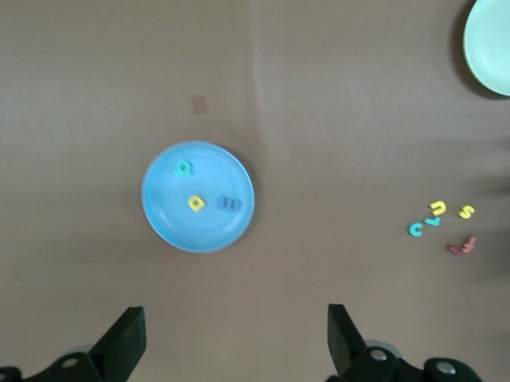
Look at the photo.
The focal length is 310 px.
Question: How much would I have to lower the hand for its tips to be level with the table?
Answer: 410 millimetres.

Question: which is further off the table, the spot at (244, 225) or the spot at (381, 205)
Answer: The spot at (244, 225).

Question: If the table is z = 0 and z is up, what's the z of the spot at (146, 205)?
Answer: 26 millimetres.

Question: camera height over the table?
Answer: 561 millimetres.

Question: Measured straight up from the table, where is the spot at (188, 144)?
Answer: 24 millimetres.

